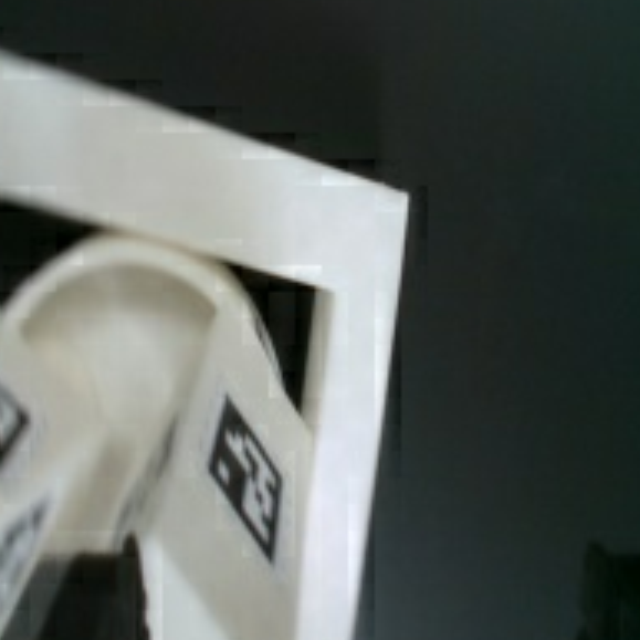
What depth would a depth sensor at the camera report for point 465,412?
A. 0.045 m
B. 0.095 m
C. 0.200 m
C.
distance camera point 512,34
A. 0.318 m
B. 0.187 m
B.
Can you see whether point 293,565 or point 376,167 is farther from the camera?
A. point 376,167
B. point 293,565
A.
Depth reading at point 412,575?
A. 0.204 m
B. 0.125 m
A.
Depth estimate for point 303,300, please.
A. 0.383 m
B. 0.183 m
B.
Estimate how far from the lens point 502,313 is.
A. 0.198 m
B. 0.374 m
C. 0.705 m
A.
